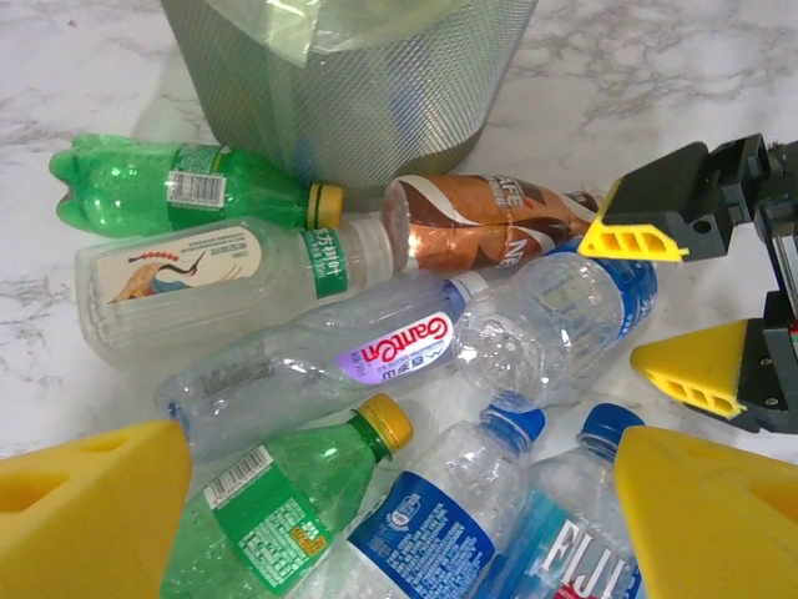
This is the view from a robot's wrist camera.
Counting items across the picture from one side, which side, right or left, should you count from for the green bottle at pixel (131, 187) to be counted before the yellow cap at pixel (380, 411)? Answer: Left
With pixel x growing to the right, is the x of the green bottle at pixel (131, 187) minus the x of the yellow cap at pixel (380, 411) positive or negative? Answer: Negative
